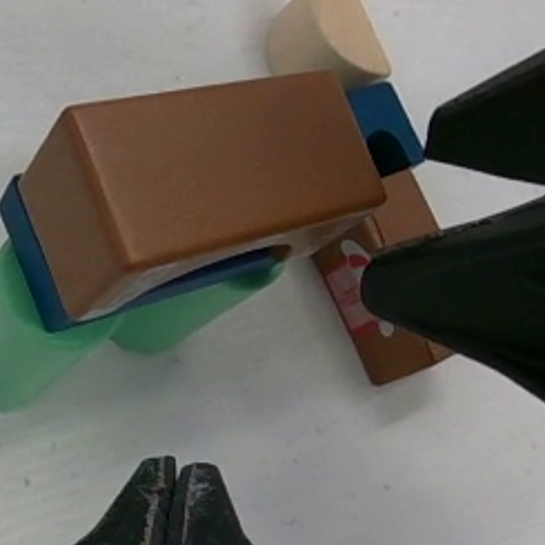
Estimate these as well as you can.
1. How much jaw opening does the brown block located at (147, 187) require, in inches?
1.2in
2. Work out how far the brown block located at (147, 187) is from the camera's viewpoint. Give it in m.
0.144m
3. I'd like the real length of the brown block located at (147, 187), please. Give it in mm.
64mm
